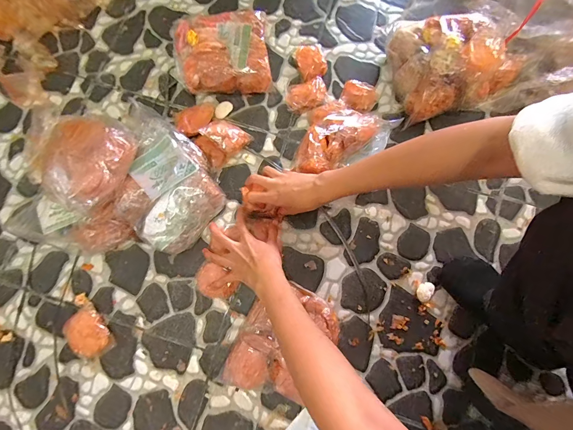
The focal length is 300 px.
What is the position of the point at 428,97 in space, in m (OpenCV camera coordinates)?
(0.236, -0.195, 0.503)

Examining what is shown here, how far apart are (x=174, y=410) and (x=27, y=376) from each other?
244 millimetres

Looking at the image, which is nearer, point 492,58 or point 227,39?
point 492,58

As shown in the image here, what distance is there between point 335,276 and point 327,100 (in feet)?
1.046

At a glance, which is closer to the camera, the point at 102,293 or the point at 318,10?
the point at 102,293

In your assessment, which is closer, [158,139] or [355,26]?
[158,139]

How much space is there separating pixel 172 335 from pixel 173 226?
0.182m

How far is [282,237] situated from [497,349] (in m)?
0.390

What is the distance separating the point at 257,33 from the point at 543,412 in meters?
0.668

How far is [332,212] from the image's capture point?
0.540 metres

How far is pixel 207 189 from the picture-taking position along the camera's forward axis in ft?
1.649

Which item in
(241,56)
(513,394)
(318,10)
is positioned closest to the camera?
(513,394)

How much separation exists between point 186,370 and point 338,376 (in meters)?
0.317

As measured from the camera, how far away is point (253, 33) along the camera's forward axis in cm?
54.8

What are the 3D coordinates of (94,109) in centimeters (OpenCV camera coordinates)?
(-36.2, -19.9, 57.2)

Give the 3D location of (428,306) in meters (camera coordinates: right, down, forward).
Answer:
(0.236, 0.152, 0.502)

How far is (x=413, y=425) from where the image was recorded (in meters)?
0.464

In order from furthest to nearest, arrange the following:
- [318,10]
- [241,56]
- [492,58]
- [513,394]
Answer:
1. [318,10]
2. [241,56]
3. [492,58]
4. [513,394]

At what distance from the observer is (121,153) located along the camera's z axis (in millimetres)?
466

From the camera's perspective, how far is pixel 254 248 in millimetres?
459

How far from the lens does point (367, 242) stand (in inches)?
20.86

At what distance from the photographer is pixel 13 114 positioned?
566 mm

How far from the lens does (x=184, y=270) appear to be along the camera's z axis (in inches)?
20.53
